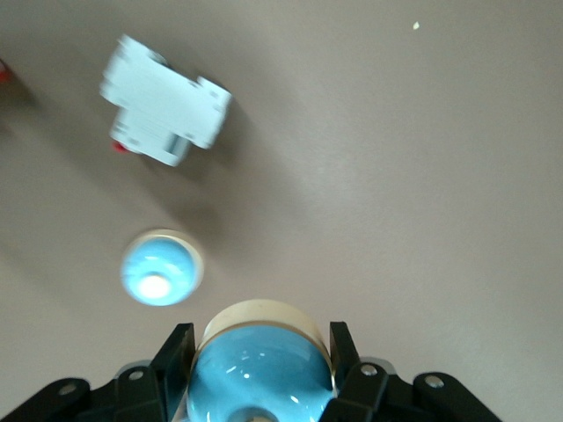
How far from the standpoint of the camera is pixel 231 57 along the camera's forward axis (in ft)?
0.85

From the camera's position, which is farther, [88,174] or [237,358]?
[88,174]

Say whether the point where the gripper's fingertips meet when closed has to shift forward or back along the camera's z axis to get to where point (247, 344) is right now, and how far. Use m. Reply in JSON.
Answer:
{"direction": "back", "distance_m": 0.037}

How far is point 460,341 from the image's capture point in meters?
0.36

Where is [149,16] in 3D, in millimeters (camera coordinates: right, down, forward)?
(-98, -142, 245)

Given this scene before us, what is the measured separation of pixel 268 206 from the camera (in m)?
0.30

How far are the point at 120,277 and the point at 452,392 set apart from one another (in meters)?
0.29

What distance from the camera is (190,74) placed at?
10.20 inches

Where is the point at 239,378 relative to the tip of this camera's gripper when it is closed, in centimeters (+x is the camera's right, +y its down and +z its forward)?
(-0.5, 0.0, -4.3)

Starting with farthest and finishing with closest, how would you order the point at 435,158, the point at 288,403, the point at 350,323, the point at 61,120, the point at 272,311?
the point at 350,323 → the point at 435,158 → the point at 61,120 → the point at 272,311 → the point at 288,403

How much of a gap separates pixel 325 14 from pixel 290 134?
3.63 inches

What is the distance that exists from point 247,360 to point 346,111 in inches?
8.54

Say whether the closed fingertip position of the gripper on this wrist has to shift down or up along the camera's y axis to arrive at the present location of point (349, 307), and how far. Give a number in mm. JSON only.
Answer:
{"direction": "down", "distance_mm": 34}

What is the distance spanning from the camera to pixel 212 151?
0.28m

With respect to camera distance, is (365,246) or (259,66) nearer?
(259,66)

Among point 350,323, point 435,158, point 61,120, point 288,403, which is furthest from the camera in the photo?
point 350,323

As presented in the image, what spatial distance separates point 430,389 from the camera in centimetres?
10.0

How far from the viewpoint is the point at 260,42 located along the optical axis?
257 mm

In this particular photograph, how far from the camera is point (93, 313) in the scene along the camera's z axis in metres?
0.31

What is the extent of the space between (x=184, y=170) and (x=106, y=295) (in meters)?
0.14

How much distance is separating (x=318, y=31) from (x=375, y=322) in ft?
0.89

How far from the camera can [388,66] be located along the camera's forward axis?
271 millimetres

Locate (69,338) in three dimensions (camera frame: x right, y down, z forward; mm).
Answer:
(-203, 120, 319)

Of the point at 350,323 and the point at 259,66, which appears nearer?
the point at 259,66

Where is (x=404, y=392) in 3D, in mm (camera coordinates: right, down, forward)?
(38, 57, 107)

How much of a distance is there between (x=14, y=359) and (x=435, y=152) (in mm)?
433

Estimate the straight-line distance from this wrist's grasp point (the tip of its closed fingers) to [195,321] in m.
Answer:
0.18
